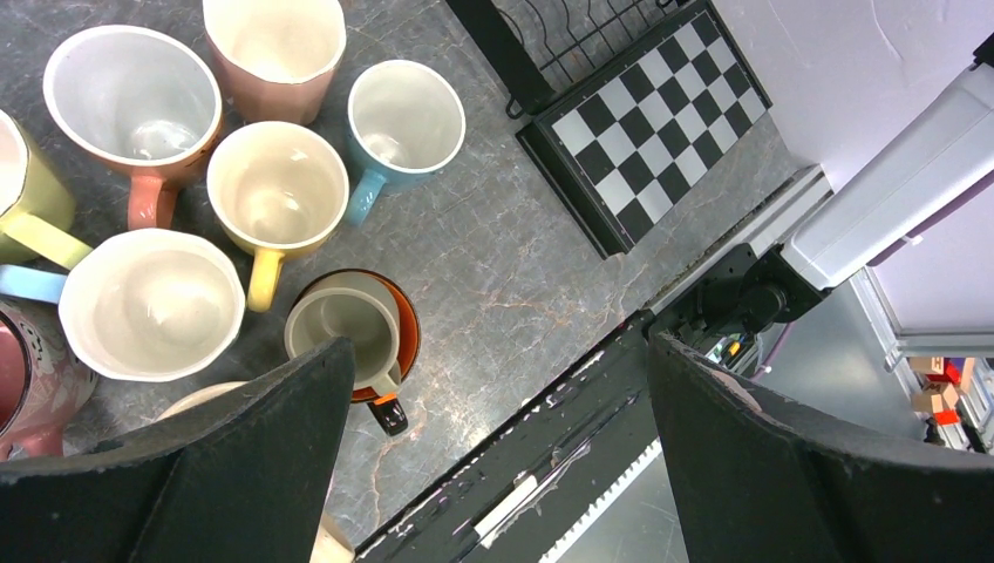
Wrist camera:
<question>Putting the pink cup at pixel 46,380 into the spot the blue cup at pixel 404,106 currently occupies means moving it which way in the image, right or left?</question>
<answer>Right</answer>
<question>Suppose the lens is sharp at the distance of the pink cup at pixel 46,380. Is the blue cup at pixel 404,106 blurry from being in front of the focus or behind the focus?</question>
<answer>Behind the focus</answer>
<question>To crop this photo so the yellow cup at pixel 278,178 stays in but the pink cup at pixel 46,380 is cut off, which side should I trim from, right or left?</question>
<answer>Left</answer>
<question>If this image were a map with north pointing down, which of the pink cup at pixel 46,380 or the blue cup at pixel 404,106 would lie further north?</question>
<answer>The pink cup</answer>
<question>A curtain is raised over the photo from its bottom edge. Which of the pink cup at pixel 46,380 or the yellow cup at pixel 278,178 gets covered first?</question>
<answer>The pink cup</answer>
<question>If a lamp at the camera lit two equally pale objects, which would get less light, the pink cup at pixel 46,380 or the blue cup at pixel 404,106?</question>
<answer>The blue cup</answer>
